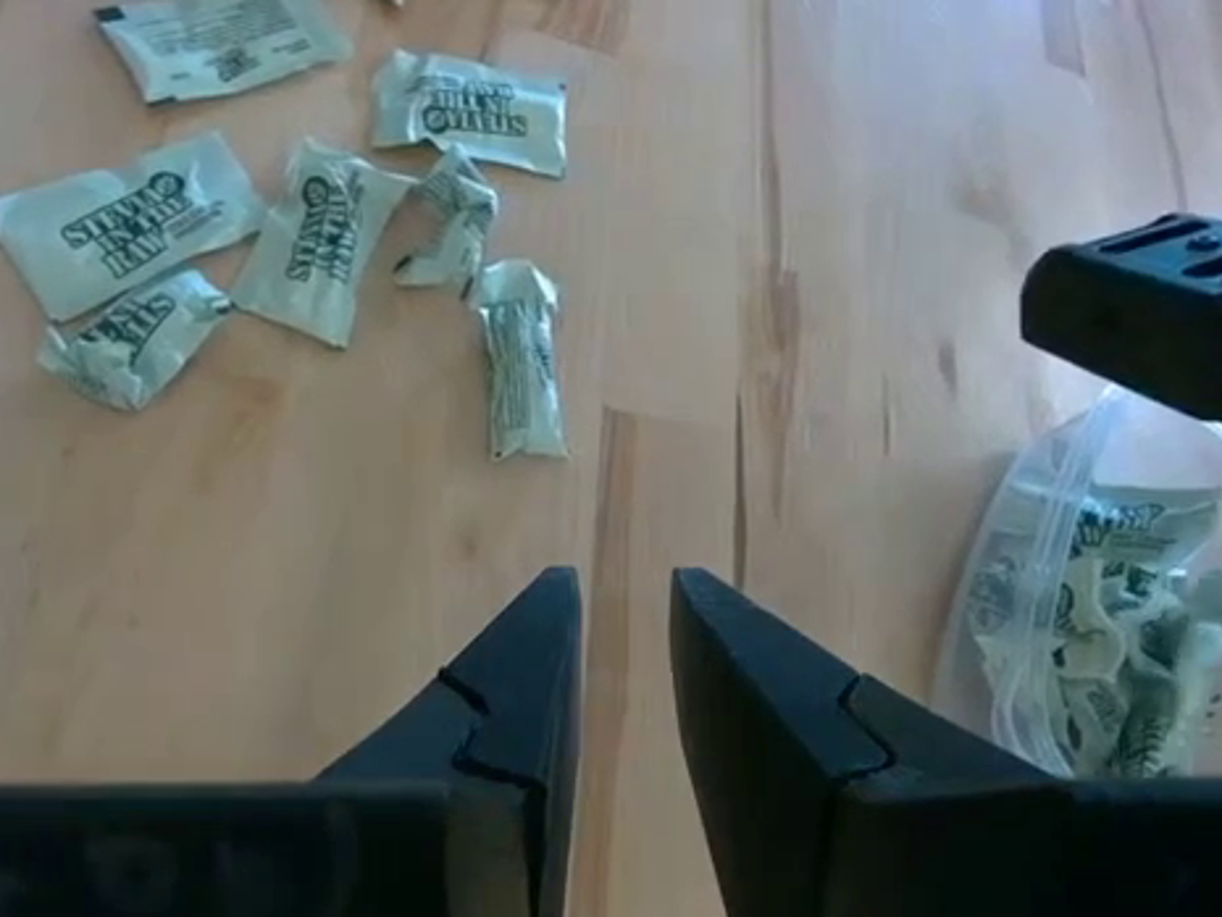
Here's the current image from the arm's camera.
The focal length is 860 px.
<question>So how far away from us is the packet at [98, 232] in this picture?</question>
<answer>21.3 cm</answer>
